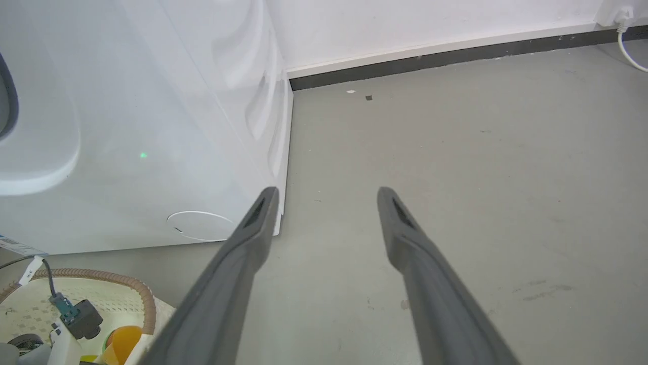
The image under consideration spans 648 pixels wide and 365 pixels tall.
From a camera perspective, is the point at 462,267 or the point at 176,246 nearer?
the point at 462,267

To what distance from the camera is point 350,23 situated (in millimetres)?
641

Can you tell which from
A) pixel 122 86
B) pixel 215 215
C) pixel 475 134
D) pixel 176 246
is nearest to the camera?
pixel 122 86

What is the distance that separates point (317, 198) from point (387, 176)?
0.509 feet

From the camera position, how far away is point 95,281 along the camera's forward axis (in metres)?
0.339

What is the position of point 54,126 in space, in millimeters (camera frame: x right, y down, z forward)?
(-299, -60, 266)

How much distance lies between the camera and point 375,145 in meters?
0.592

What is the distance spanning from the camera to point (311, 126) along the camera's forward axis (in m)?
0.680

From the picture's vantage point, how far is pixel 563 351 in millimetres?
299

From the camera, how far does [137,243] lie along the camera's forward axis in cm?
48.0

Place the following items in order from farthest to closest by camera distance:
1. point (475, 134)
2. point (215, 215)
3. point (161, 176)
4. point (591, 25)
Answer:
1. point (591, 25)
2. point (475, 134)
3. point (215, 215)
4. point (161, 176)

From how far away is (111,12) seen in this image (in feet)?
0.547

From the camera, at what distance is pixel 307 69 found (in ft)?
2.422

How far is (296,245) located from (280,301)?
9.9 centimetres

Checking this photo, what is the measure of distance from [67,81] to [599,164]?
2.596 feet

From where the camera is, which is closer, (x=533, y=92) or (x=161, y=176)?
(x=161, y=176)

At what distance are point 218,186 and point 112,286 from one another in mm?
210

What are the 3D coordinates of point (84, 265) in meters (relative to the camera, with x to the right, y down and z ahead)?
(-0.518, 0.184, 0.523)

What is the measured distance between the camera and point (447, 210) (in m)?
0.457

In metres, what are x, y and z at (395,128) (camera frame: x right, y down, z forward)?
(0.183, -0.129, 0.614)

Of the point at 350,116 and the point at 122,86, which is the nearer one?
the point at 122,86

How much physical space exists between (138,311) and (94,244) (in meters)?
0.174

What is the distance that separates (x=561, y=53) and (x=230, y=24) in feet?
2.900
